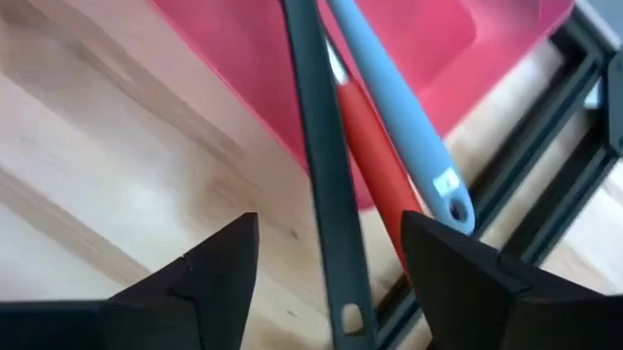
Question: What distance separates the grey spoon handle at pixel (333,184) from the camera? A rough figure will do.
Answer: 6 inches.

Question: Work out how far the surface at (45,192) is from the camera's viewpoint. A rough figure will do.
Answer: It's about 8 inches away.

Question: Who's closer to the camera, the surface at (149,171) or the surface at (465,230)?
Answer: The surface at (465,230) sits closer.

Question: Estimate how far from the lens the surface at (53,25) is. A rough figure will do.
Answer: Approximately 8 inches.

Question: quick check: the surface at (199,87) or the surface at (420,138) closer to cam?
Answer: The surface at (420,138) is nearer.

